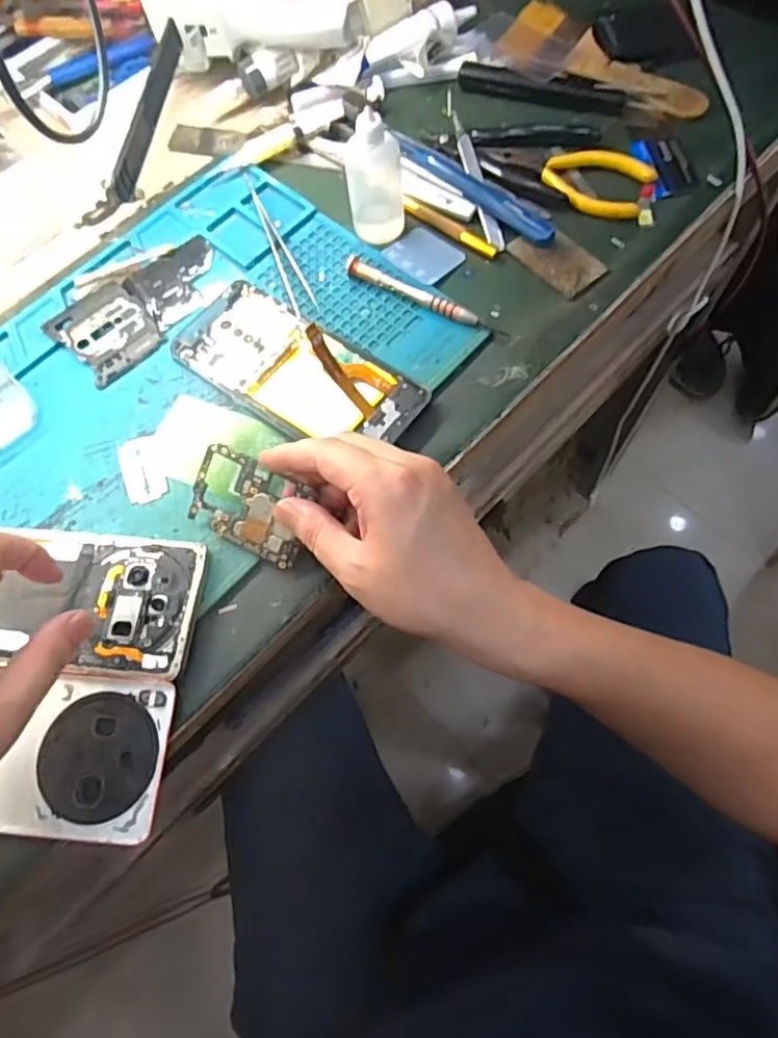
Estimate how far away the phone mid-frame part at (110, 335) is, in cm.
41.6
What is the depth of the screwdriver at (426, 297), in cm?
40.9
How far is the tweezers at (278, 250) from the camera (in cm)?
43.4
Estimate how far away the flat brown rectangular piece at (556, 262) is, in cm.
42.2
